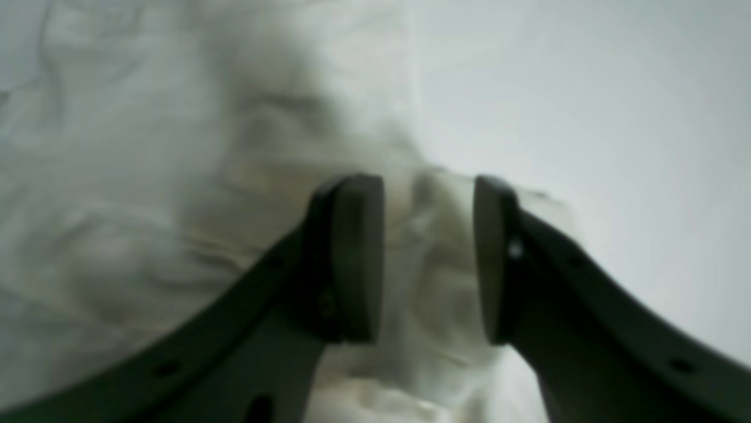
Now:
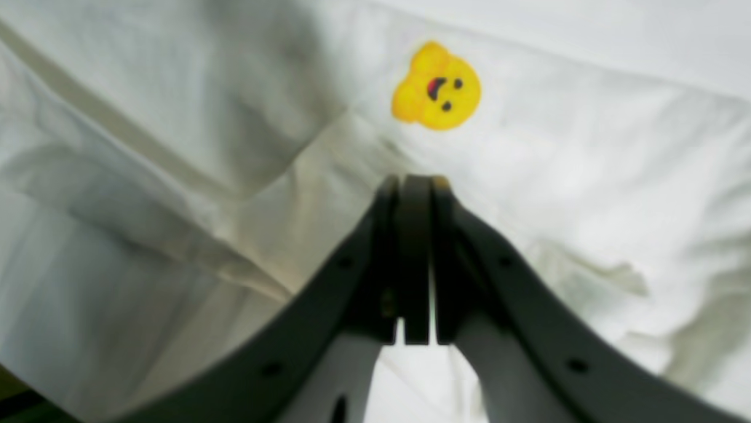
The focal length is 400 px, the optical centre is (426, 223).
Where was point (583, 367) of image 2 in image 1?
on the gripper
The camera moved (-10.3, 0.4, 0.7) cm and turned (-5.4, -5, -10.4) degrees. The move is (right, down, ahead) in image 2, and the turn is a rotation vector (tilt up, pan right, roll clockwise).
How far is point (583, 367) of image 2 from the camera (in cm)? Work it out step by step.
In image 1: it moves with the camera, so can't triangulate
Depth by eye: about 5.8 cm
